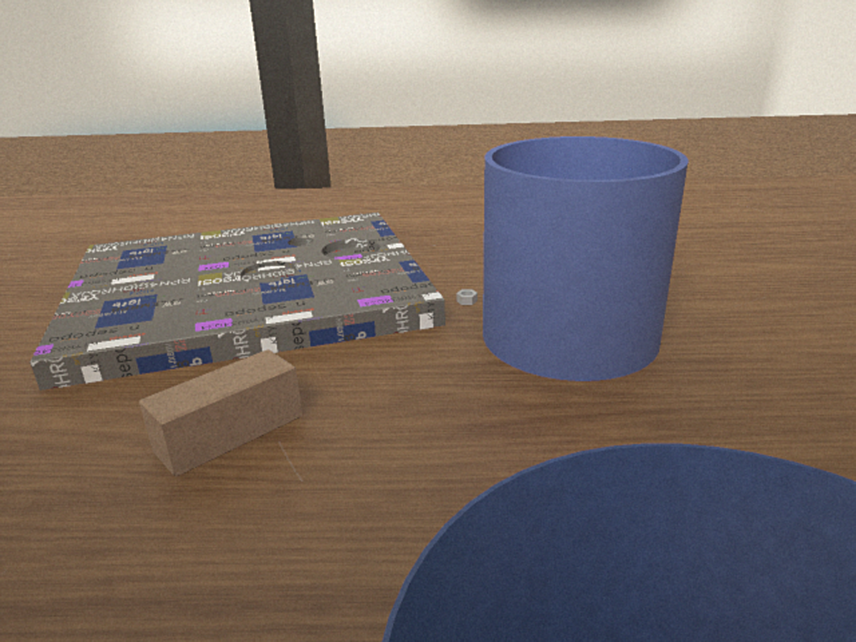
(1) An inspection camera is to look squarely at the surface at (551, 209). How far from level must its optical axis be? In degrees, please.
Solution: 0°
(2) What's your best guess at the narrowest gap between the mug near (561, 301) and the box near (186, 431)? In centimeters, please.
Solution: 9.3 centimetres
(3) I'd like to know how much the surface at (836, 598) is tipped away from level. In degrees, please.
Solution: 61°
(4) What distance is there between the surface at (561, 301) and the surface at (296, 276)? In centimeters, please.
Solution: 15.5 centimetres
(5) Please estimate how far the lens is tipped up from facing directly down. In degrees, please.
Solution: 63°
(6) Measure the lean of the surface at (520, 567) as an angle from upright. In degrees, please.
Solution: 28°
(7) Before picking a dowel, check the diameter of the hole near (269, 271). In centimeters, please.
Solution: 3.2 centimetres
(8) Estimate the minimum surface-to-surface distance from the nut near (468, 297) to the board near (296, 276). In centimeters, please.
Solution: 1.4 centimetres
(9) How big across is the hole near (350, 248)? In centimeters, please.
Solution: 3.5 centimetres
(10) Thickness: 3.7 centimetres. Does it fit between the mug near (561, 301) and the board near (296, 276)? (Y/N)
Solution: N
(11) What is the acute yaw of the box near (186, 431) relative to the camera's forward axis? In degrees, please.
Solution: 48°
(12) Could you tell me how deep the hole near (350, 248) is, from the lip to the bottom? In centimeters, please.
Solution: 0.6 centimetres
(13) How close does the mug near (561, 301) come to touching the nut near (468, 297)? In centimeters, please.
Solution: 1.6 centimetres
